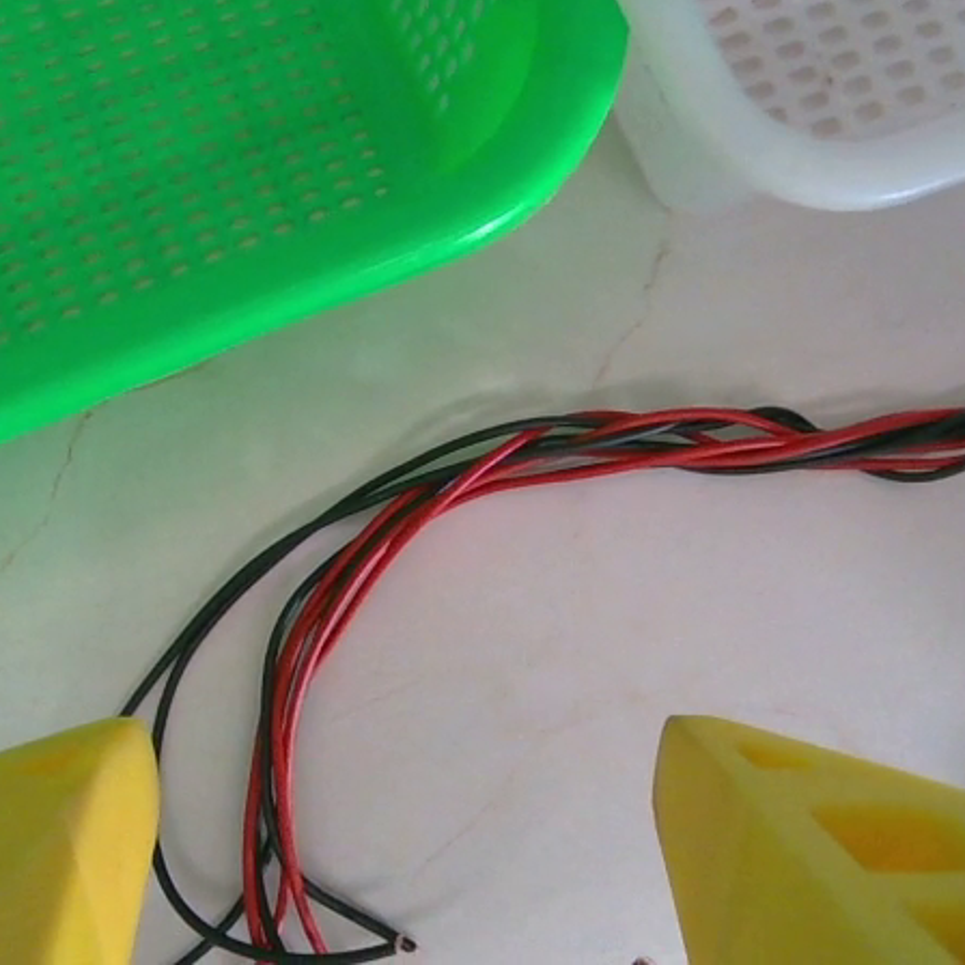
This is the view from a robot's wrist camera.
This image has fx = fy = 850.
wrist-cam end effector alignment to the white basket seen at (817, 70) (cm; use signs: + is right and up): [13.7, 6.4]
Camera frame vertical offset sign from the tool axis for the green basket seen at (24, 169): up
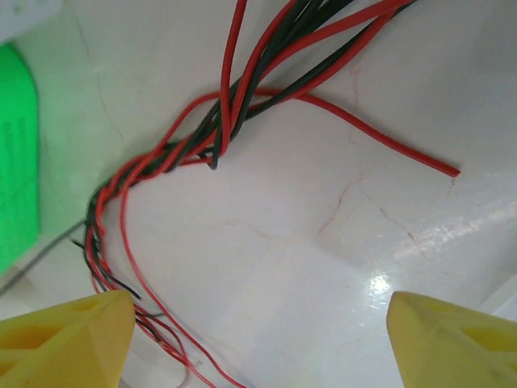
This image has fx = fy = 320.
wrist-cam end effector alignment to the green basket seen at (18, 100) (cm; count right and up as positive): [-17.5, 3.0]
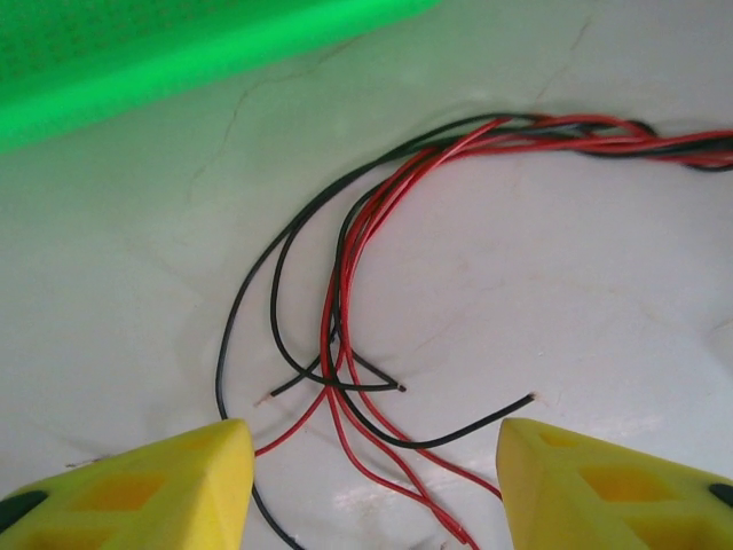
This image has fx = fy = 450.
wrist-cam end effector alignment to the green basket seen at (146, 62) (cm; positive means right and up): [-7.4, 7.1]
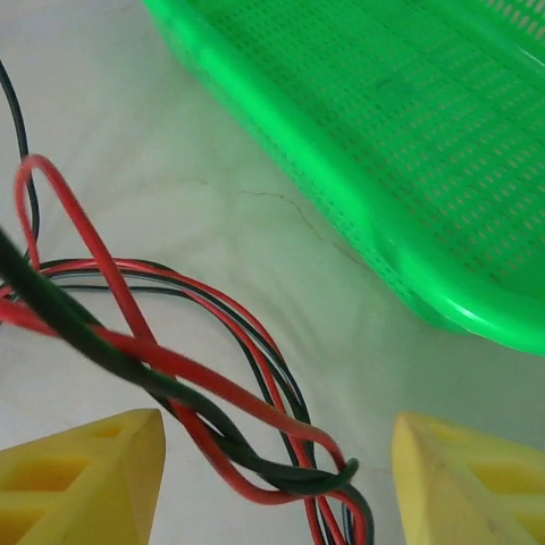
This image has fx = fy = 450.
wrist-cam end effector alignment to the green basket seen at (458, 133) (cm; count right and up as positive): [11.5, 2.4]
